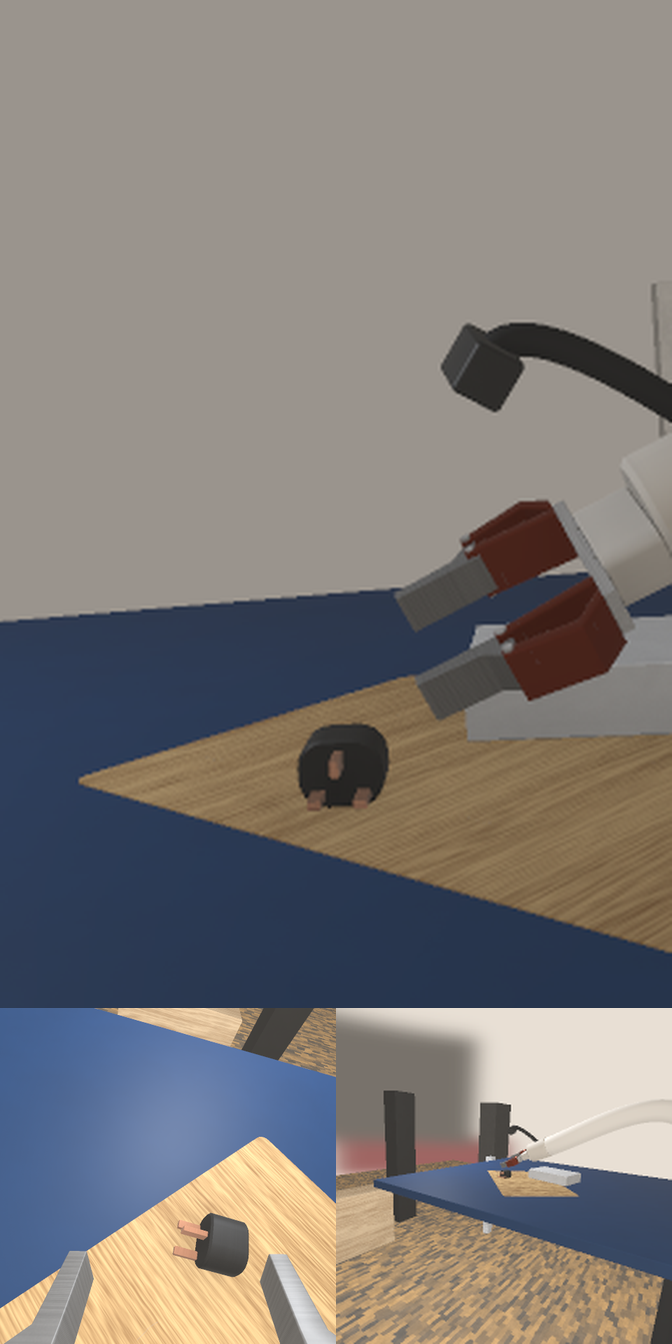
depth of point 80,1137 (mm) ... 235
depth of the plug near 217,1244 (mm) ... 176
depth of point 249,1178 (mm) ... 261
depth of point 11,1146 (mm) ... 212
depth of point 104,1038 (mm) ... 323
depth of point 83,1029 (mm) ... 323
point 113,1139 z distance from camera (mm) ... 243
